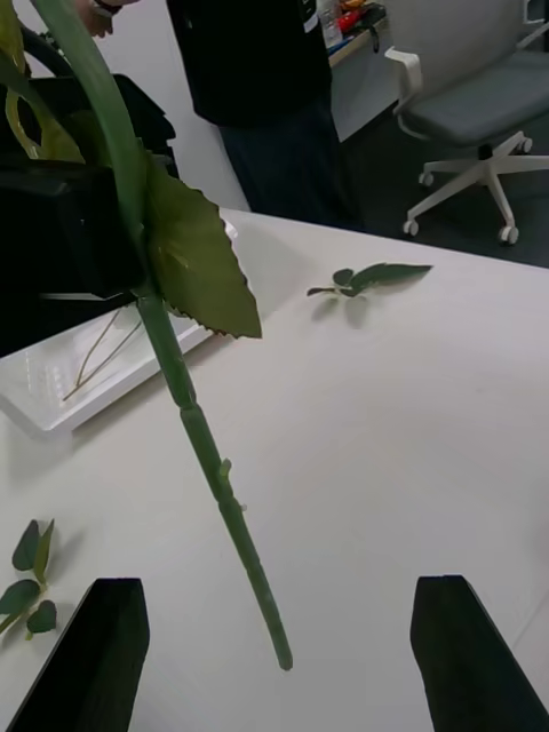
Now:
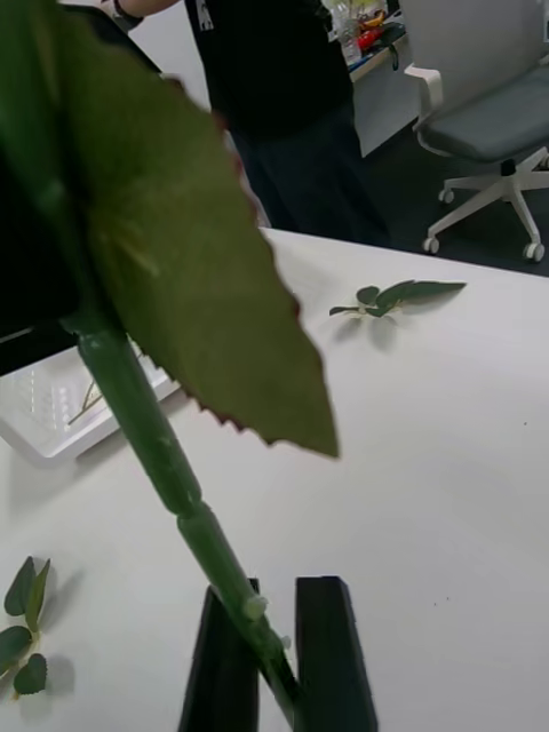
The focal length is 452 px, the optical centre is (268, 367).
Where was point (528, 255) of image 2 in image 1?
[503, 238]
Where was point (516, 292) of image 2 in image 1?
[476, 273]
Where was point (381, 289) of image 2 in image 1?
[355, 272]
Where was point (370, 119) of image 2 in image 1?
[352, 100]
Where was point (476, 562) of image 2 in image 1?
[430, 507]
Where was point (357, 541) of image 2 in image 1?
[330, 494]
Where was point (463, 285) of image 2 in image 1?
[430, 267]
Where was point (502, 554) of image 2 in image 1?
[452, 499]
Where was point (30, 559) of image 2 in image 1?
[34, 522]
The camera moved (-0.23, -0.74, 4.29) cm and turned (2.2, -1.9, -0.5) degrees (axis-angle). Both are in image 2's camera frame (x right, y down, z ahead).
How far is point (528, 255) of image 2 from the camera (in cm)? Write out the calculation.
In image 1: (503, 238)
Lens distortion: small
Without the rotation = (503, 238) rotated by (-2.2, 1.9, 0.5) degrees = (521, 257)
Shift in x = 521 - 528 = -7 px, too small to triangulate
Depth by eye ≈ 153.9 cm
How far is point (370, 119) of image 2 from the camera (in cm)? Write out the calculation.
In image 1: (352, 100)
Lens distortion: small
Without the rotation = (352, 100) rotated by (-2.2, 1.9, 0.5) degrees = (368, 122)
Shift in y = 122 - 119 = 3 px, too small to triangulate
Depth by eye ≈ 261.9 cm
